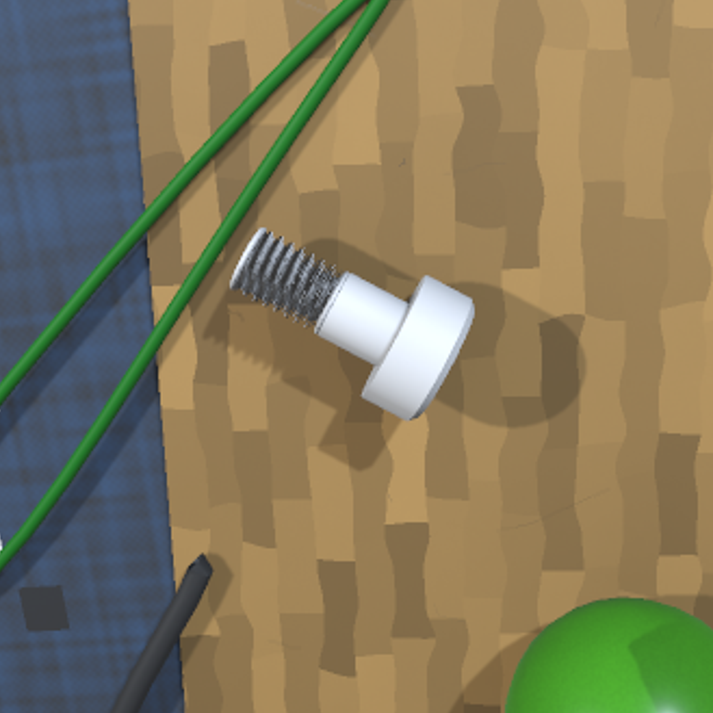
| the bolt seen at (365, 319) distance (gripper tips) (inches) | 4.1 |
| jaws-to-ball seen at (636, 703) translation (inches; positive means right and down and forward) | (+2.0, +2.6, +2.4) |
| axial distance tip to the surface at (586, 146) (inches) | 5.1 |
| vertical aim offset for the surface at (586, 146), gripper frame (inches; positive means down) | -1.1 |
